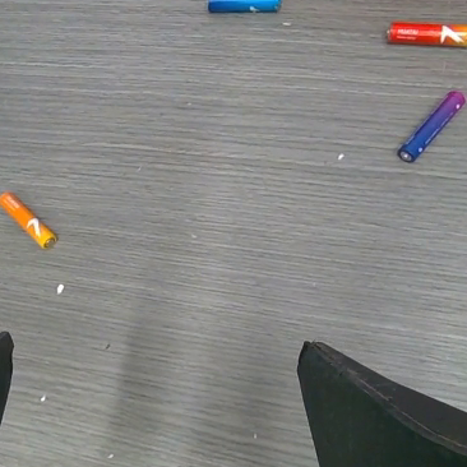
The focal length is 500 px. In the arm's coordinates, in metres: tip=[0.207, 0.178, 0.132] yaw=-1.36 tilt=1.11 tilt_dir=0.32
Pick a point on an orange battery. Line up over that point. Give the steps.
Orange battery: at (40, 232)
Where the gripper would land: (205, 372)
Error right in the picture ≈ -0.092 m
Error up in the picture ≈ 0.079 m
Picture right, in the arm's axes = (cos(yaw), sin(yaw)) = (cos(-1.36), sin(-1.36)) = (0.209, -0.978)
Picture up, in the arm's axes = (-sin(yaw), cos(yaw)) = (0.978, 0.209)
Move = error right × picture right + error up × picture up = -0.092 × (0.209, -0.978) + 0.079 × (0.978, 0.209) = (0.058, 0.106) m
New position = tip + move = (0.207, 0.178) + (0.058, 0.106) = (0.265, 0.284) m
Length of the move = √(0.058² + 0.106²) = 0.121 m
Already lined up (within 0.02 m)? 0.121 ≥ 0.02, so no
